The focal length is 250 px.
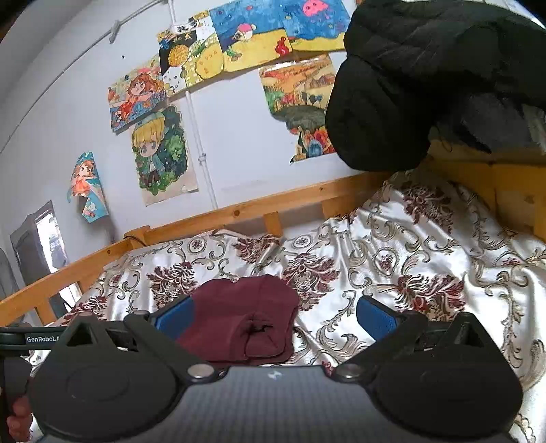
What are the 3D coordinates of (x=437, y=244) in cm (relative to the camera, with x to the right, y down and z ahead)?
(31.7, 1.4, 42.7)

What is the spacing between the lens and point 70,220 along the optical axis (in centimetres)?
101.7

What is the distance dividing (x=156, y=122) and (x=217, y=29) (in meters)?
0.448

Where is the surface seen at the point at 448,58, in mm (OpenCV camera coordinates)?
(277, -287, 255)

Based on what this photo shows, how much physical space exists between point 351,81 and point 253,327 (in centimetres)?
52.8

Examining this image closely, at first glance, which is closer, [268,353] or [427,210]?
[268,353]

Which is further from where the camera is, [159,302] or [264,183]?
[264,183]

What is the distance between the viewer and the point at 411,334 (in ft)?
0.230

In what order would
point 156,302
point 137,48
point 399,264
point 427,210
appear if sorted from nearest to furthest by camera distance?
point 399,264
point 427,210
point 156,302
point 137,48

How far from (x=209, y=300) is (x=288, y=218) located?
432 millimetres

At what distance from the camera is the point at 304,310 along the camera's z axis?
0.482 meters

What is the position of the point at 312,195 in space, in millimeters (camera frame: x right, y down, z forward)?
(114, -129, 779)

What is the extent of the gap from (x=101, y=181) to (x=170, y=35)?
2.338 feet

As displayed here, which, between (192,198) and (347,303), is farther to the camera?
(192,198)

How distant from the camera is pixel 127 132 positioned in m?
0.866

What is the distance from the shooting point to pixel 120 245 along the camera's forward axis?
2.682 ft

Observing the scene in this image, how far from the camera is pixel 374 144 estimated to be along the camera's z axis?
0.488 meters

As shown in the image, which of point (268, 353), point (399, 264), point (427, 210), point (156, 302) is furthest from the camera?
point (156, 302)

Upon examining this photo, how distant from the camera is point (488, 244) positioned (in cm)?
34.7

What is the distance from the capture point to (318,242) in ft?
2.255

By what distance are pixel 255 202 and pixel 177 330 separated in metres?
0.725

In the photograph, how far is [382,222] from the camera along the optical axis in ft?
1.838

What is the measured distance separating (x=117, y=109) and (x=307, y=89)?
80.9 centimetres
